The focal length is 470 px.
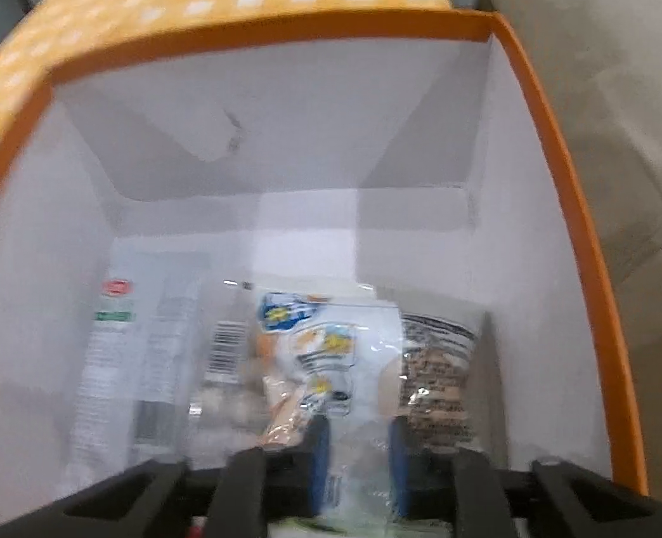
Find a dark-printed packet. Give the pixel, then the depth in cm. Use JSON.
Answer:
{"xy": [438, 376], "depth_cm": 16.5}

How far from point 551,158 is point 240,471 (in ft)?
0.381

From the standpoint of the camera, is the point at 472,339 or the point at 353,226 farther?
the point at 353,226

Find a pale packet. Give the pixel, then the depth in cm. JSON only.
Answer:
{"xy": [127, 344], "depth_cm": 22.6}

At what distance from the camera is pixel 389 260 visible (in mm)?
236

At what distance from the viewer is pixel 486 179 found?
206 millimetres

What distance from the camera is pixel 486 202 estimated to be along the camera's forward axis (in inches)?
8.12

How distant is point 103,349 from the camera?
22.5 centimetres

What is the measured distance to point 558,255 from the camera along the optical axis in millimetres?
123

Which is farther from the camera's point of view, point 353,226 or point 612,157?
point 612,157

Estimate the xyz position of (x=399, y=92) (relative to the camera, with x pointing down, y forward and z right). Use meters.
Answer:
(-0.079, 0.201, 0.030)

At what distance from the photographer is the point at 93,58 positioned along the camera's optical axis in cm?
18.3

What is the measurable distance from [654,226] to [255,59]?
320 millimetres

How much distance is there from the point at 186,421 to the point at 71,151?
14.5 cm

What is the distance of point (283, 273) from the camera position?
9.39 inches

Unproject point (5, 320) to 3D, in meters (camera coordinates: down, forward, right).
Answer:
(0.018, 0.162, -0.135)

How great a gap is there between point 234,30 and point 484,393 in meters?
0.175

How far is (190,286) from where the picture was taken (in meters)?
0.239

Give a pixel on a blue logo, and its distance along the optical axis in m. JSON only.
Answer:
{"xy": [288, 310], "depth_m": 0.182}

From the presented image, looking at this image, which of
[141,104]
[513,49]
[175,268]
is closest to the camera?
[513,49]
